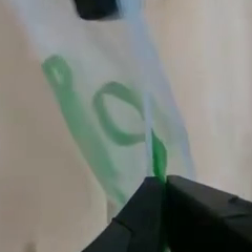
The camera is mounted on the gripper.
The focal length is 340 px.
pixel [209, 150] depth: 26 centimeters.
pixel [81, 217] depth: 22 centimeters.
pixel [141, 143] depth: 23 centimeters.
